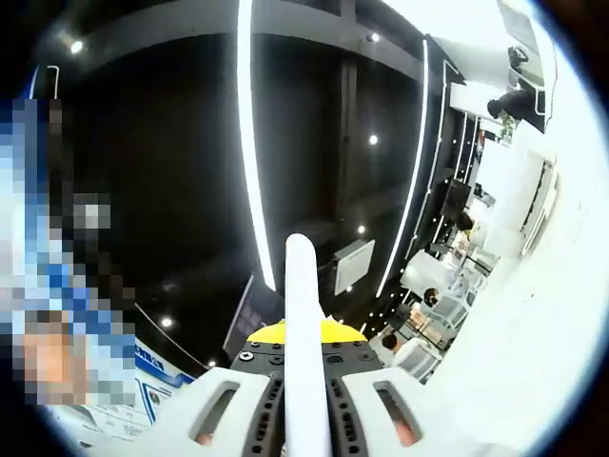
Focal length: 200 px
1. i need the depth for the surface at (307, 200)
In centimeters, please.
About 265.0 cm.
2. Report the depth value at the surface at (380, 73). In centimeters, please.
About 219.0 cm.
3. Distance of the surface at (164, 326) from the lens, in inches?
About 82.9 in.
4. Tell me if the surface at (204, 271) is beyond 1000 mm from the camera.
Yes.
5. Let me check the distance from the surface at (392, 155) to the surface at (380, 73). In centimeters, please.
About 148.3 cm.
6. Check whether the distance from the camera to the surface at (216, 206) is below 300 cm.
Yes.
